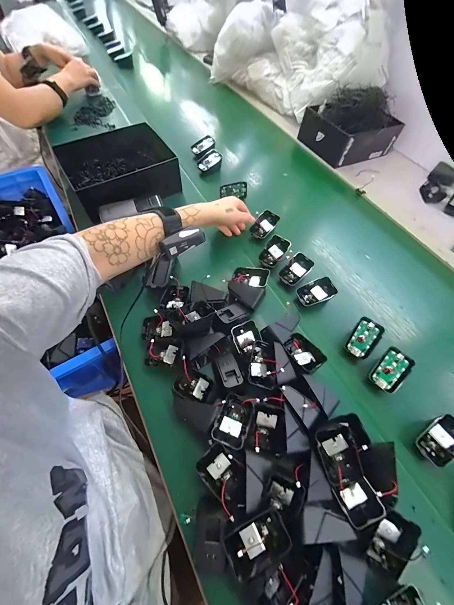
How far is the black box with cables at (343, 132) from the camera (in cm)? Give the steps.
Endpoints: (300, 127), (403, 127)
Physical size ≈ 31.1 cm
Apparent size = 403 - 300 = 103 px
Focal length ≈ 250 px
Depth = focal length · physical size / apparent size = 250 · 31.1 / 103 = 75.5 cm
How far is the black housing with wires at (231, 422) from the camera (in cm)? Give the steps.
Endpoints: (246, 400), (226, 446)
Physical size ≈ 7.0 cm
Apparent size = √((246 - 226)² + (446 - 400)²) = 50 px
Depth = focal length · physical size / apparent size = 250 · 7.0 / 50 = 35.0 cm
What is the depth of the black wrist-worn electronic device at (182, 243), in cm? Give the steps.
Endpoints: (161, 253), (202, 230)
Physical size ≈ 7.4 cm
Apparent size = √((202 - 161)² + (253 - 230)²) = 47 px
Depth = focal length · physical size / apparent size = 250 · 7.4 / 47 = 39.4 cm
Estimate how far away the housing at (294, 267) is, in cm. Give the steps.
Endpoints: (306, 257), (282, 284)
Physical size ≈ 7.3 cm
Apparent size = √((306 - 282)² + (284 - 257)²) = 36 px
Depth = focal length · physical size / apparent size = 250 · 7.3 / 36 = 50.7 cm
